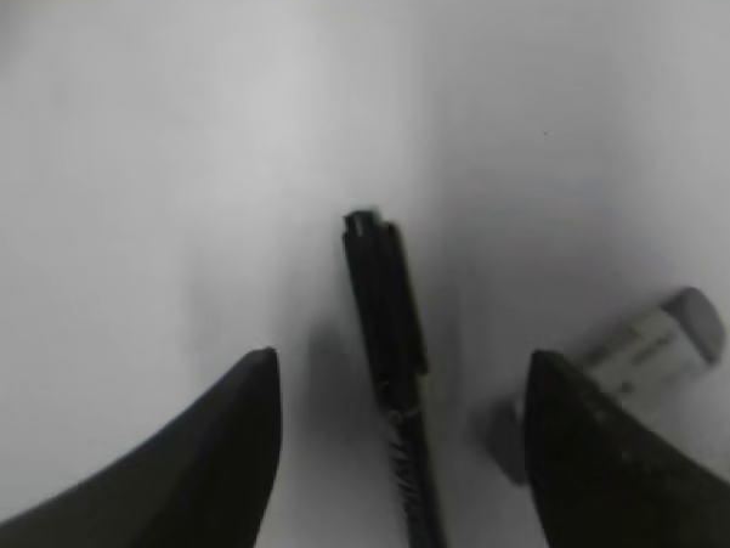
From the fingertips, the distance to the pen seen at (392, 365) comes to 0.030 m.
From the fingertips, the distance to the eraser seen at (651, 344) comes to 0.072 m.
